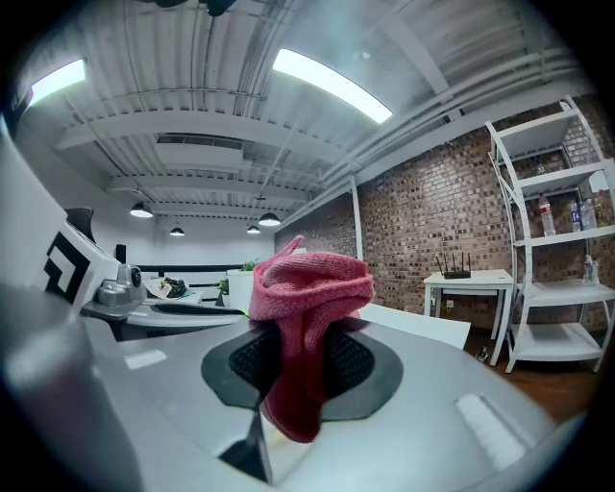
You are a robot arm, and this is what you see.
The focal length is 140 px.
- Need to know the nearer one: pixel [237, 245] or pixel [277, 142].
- Pixel [277, 142]
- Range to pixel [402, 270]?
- 187 cm
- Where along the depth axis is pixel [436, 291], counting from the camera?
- 135 cm
